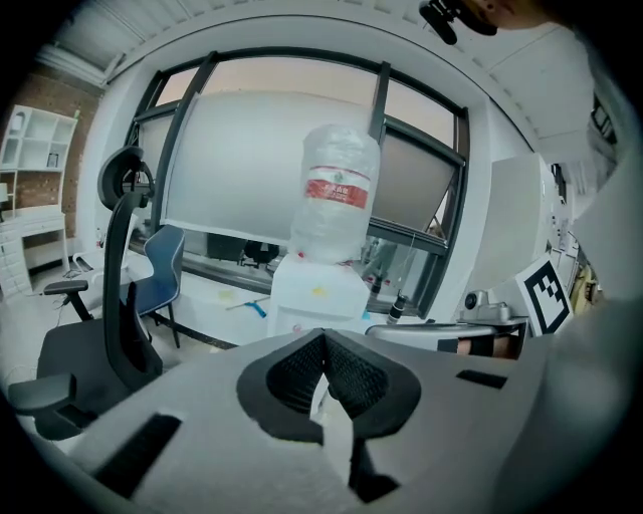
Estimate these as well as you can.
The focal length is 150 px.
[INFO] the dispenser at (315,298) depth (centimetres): 44.5
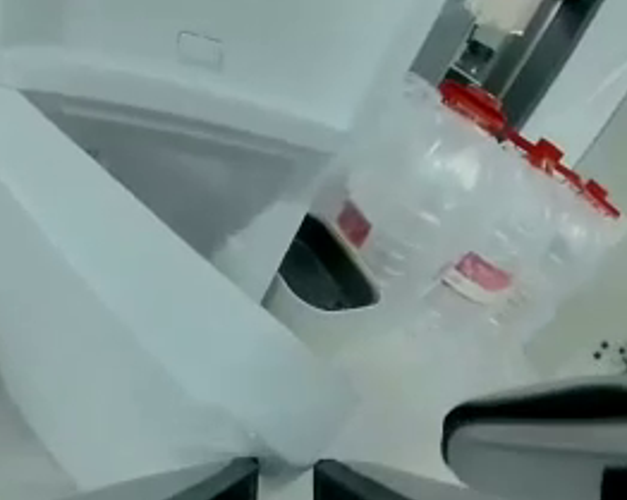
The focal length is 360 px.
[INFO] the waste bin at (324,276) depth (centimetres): 64.1
